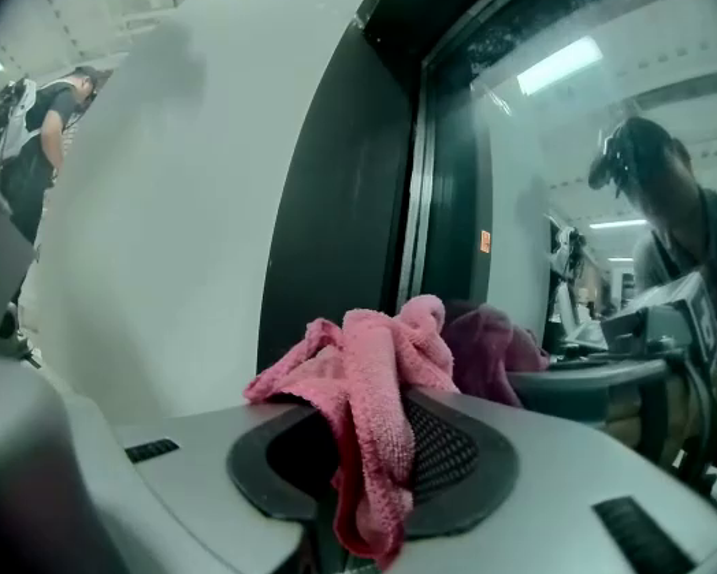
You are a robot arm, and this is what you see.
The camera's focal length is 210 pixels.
Tell me how far it is between the spot at (471, 213) and the spot at (253, 429). In mm, please. Digits only.
239

Say whether the spot at (374, 145) is located less than 100 millimeters from the camera that shot this. Return a boolean.
false

From where this photo was taken, how far away is the spot at (471, 213) in mm? Digits only.
191

How far away from the viewer does the spot at (393, 207) sit in mm? Digits only.
161

The spot at (253, 429) — depth in mm? Digits only.
58

